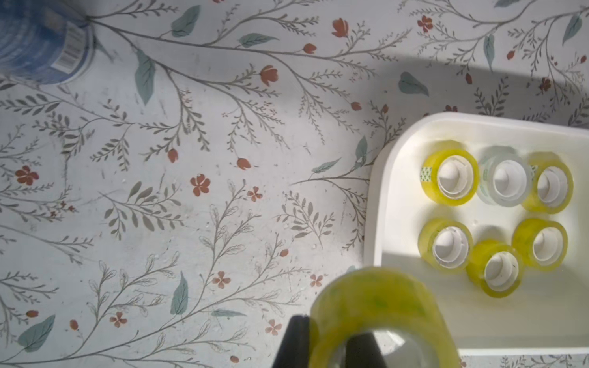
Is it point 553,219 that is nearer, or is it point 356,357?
point 356,357

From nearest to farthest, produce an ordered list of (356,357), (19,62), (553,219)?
(356,357) → (19,62) → (553,219)

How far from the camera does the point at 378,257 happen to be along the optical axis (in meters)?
0.178

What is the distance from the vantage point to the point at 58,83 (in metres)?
0.223

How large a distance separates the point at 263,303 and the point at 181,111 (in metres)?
0.171

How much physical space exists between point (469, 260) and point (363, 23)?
0.761 feet

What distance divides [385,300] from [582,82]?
33.9cm

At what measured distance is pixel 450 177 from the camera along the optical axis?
0.238 meters

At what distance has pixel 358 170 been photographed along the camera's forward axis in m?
0.239

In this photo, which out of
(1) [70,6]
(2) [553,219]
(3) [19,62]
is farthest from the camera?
(2) [553,219]

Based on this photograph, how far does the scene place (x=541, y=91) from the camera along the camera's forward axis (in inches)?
9.35

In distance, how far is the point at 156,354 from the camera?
246 mm

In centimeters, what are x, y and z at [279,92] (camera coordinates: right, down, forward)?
(-1.1, -7.5, 23.2)

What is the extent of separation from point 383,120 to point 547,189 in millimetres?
179

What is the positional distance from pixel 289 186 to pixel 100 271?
167 millimetres

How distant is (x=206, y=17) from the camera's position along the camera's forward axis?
226 mm

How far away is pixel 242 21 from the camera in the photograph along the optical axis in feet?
0.745

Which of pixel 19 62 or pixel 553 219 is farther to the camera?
pixel 553 219

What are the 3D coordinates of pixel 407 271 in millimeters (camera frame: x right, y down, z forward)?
(110, 79, 246)

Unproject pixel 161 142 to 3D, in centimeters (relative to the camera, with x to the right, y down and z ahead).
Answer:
(-10.8, -3.2, 23.3)

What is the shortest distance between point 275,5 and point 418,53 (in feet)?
0.439

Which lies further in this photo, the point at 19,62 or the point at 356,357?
the point at 19,62

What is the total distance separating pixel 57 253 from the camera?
0.780ft
